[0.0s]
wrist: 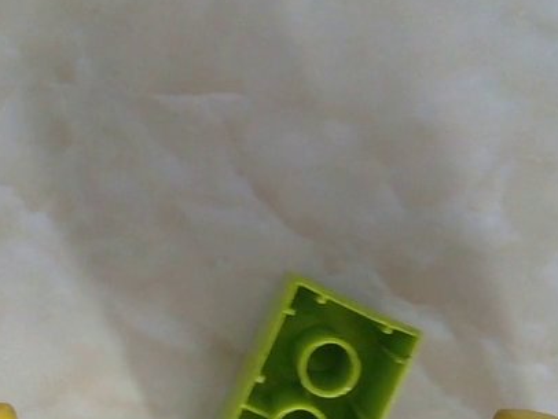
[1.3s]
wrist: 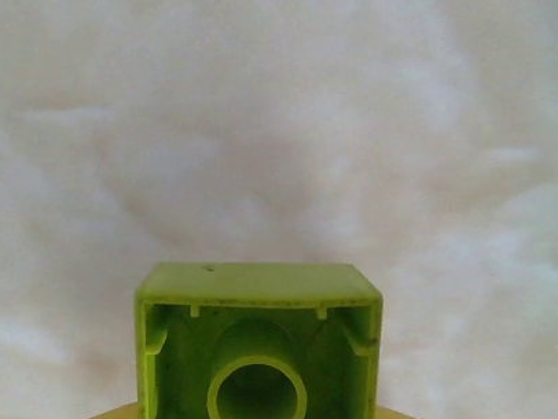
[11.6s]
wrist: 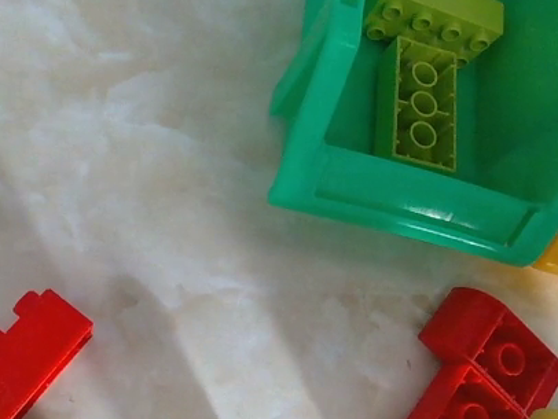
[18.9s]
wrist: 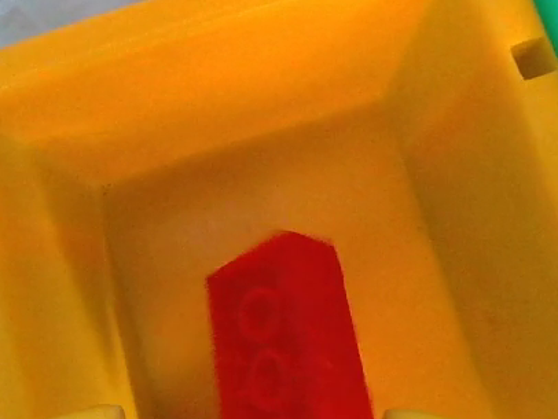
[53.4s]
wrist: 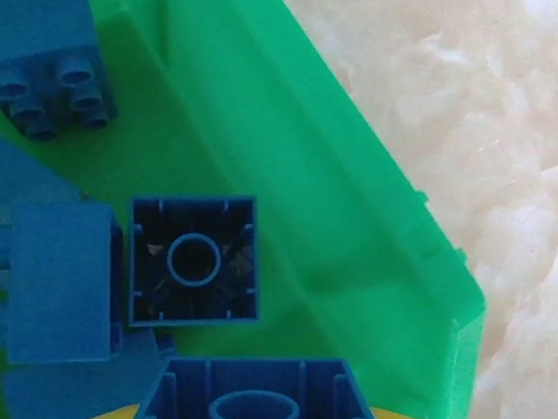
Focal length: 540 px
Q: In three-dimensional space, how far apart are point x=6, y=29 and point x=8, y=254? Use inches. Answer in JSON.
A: {"result_in": 2.3}
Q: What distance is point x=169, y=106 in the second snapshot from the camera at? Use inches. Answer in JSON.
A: {"result_in": 5.8}
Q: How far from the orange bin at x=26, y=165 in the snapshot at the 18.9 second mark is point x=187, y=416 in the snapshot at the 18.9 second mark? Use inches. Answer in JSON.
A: {"result_in": 3.6}
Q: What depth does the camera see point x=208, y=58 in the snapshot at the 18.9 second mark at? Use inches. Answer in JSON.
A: {"result_in": 4.6}
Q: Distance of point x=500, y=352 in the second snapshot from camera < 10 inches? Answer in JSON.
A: {"result": true}
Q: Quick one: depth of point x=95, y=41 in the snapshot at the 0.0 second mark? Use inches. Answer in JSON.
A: {"result_in": 5.4}
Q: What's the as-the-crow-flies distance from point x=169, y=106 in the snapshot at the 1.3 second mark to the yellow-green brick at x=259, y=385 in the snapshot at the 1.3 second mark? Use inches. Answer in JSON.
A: {"result_in": 3.4}
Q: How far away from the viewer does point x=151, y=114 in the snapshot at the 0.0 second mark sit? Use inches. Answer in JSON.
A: {"result_in": 5.5}
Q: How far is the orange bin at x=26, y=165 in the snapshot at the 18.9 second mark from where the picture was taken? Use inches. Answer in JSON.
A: {"result_in": 4.9}
